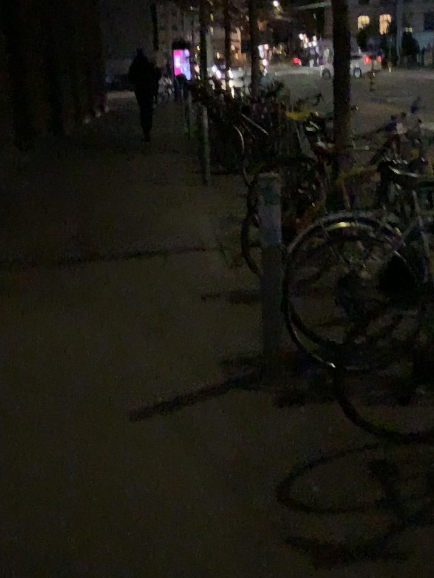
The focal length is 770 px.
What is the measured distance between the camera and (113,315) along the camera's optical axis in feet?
15.0

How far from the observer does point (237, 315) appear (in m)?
4.56

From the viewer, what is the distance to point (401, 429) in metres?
3.08

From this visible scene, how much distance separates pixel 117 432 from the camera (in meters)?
3.12

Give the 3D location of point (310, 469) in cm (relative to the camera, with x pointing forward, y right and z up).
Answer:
(281, 34, -66)

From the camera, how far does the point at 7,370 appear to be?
3.75 meters

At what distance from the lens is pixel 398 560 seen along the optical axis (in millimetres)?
2270

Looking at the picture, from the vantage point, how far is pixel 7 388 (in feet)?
11.6

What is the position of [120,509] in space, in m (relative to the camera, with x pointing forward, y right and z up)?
(2.57, -0.32, -0.74)

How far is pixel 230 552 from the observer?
232 centimetres

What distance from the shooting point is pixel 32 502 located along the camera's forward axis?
2.61m
